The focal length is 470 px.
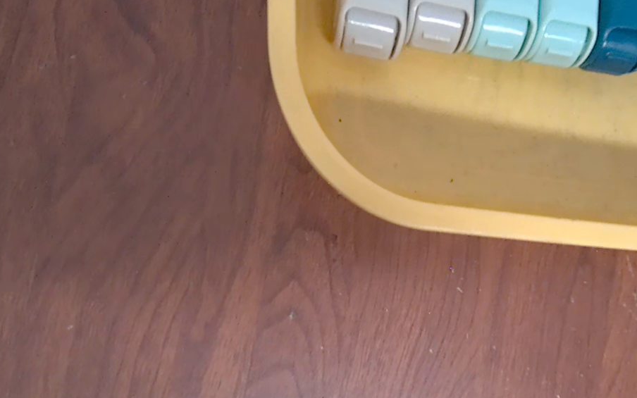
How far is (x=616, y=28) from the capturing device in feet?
0.63

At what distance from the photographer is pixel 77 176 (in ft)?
0.69

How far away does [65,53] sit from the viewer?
21.7 centimetres

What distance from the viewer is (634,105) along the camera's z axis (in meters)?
0.22

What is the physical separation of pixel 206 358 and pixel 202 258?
39mm

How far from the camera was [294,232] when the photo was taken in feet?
0.70

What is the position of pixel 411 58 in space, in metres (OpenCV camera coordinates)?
(0.044, -0.060, 0.220)

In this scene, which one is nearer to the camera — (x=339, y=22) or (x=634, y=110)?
(x=339, y=22)

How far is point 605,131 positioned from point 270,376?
196 millimetres

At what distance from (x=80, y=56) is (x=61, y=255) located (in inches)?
2.92

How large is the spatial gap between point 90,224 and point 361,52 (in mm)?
126

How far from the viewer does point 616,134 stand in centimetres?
22.1

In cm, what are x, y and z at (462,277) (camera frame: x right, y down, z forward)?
(6.8, 3.5, 21.3)

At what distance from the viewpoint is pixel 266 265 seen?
0.21m

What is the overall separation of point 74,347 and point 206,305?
0.05 meters

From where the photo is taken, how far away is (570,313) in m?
0.21

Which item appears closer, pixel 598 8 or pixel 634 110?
pixel 598 8

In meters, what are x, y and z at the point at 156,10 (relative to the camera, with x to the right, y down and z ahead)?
(-0.063, -0.072, 0.221)

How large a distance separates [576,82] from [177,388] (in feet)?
0.74

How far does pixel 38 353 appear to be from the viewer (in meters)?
0.20
